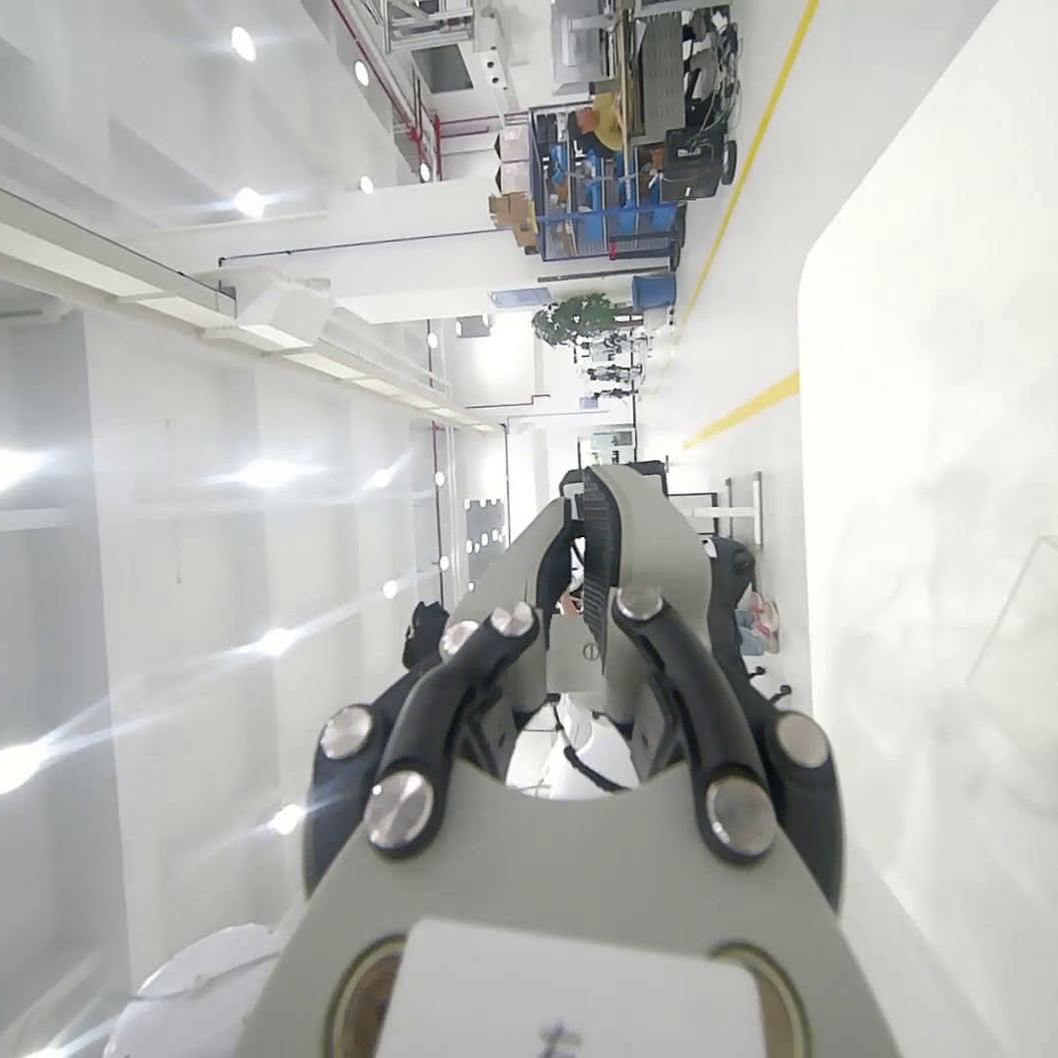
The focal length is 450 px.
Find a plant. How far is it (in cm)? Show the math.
Position in the image: (582, 318)
Edges: (537, 334), (615, 308)
Size in the image = sqrt((615 - 537)**2 + (334 - 308)**2) = 82 px
Actual size ~ 109.6 cm
Distance from the camera = focal length * actual size / size in the image = 450 * 109.6 / 82 = 601.5 cm
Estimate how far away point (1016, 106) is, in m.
0.236
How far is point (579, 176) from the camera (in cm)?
439.8
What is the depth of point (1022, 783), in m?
0.237
